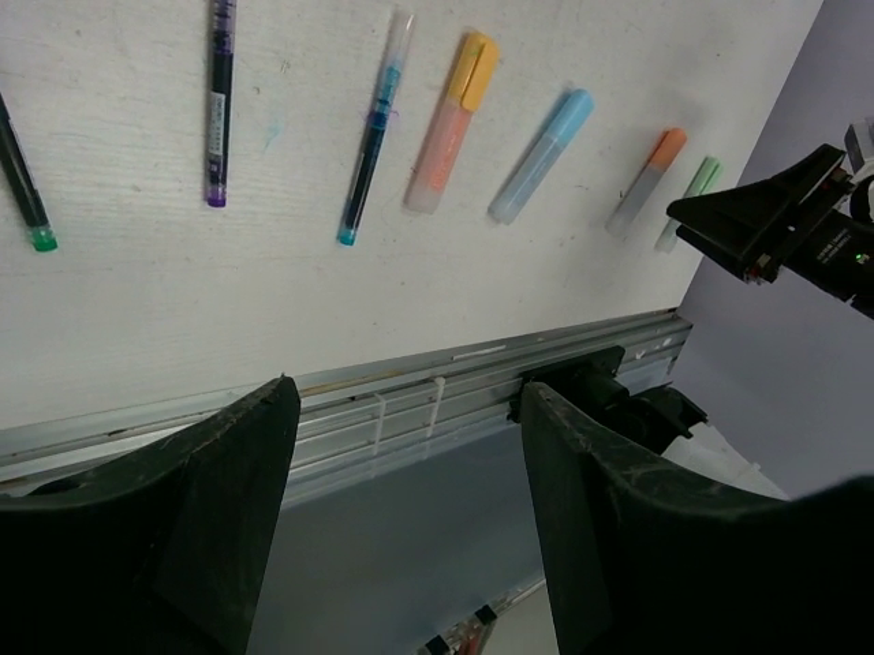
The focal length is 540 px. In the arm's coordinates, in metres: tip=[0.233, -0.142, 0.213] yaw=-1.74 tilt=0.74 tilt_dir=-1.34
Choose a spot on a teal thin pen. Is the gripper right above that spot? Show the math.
Teal thin pen: pixel (402, 23)
Going straight down, the gripper lands at: (171, 191)
Gap right in the image: about 0.149 m
Gap up in the image: about 0.066 m
Image right, in the arm's axes = (cos(yaw), sin(yaw)) = (cos(-1.74), sin(-1.74)) = (-0.168, -0.986)
Image up, in the arm's axes = (-sin(yaw), cos(yaw)) = (0.986, -0.168)
Move = gap right * image right + gap up * image up = 0.149 * (-0.168, -0.986) + 0.066 * (0.986, -0.168) = (0.040, -0.158) m
Target = tip + move = (0.233, -0.142) + (0.040, -0.158) = (0.273, -0.300) m
Length of the move = sqrt(0.040^2 + (-0.158)^2) = 0.163 m
Lined up (within 0.02 m)? 0.163 >= 0.02, so no
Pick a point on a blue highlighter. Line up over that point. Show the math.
Blue highlighter: pixel (578, 105)
Going straight down, the gripper lands at: (171, 191)
Gap right in the image: about 0.303 m
Gap up in the image: about 0.001 m
Image right, in the arm's axes = (cos(yaw), sin(yaw)) = (cos(-1.74), sin(-1.74)) = (-0.168, -0.986)
Image up, in the arm's axes = (-sin(yaw), cos(yaw)) = (0.986, -0.168)
Move = gap right * image right + gap up * image up = 0.303 * (-0.168, -0.986) + 0.001 * (0.986, -0.168) = (-0.050, -0.299) m
Target = tip + move = (0.233, -0.142) + (-0.050, -0.299) = (0.183, -0.441) m
Length of the move = sqrt((-0.050)^2 + (-0.299)^2) = 0.303 m
Lined up before the move (within 0.02 m)? 0.303 >= 0.02, so no
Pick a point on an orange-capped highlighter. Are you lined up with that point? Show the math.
Orange-capped highlighter: pixel (481, 53)
Going straight down, the gripper lands at: (171, 191)
Gap right in the image: about 0.197 m
Gap up in the image: about 0.048 m
Image right, in the arm's axes = (cos(yaw), sin(yaw)) = (cos(-1.74), sin(-1.74)) = (-0.168, -0.986)
Image up, in the arm's axes = (-sin(yaw), cos(yaw)) = (0.986, -0.168)
Move = gap right * image right + gap up * image up = 0.197 * (-0.168, -0.986) + 0.048 * (0.986, -0.168) = (0.014, -0.202) m
Target = tip + move = (0.233, -0.142) + (0.014, -0.202) = (0.247, -0.344) m
Length of the move = sqrt(0.014^2 + (-0.202)^2) = 0.202 m
Lined up (within 0.02 m)? 0.202 >= 0.02, so no
